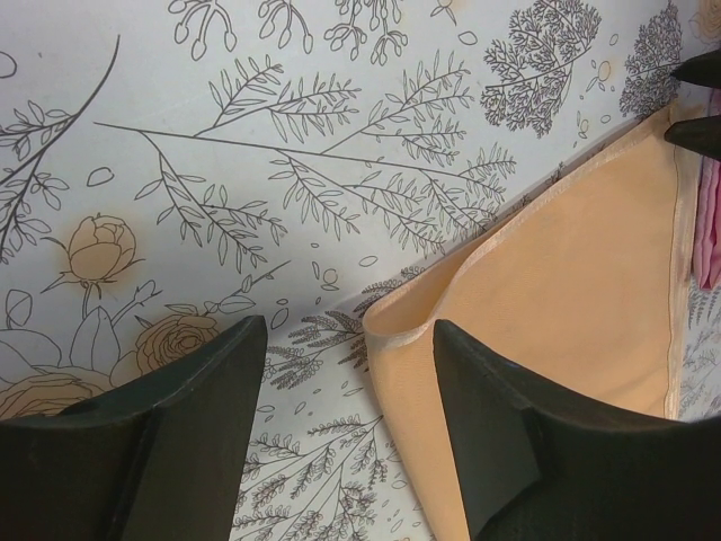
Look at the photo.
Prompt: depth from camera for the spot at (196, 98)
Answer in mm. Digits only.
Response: 122

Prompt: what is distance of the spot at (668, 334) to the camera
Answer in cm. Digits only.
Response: 33.2

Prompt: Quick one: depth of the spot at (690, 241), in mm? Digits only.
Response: 301

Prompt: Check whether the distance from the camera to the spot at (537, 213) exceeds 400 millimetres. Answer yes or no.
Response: no

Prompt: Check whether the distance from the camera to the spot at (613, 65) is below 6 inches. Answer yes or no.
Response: no

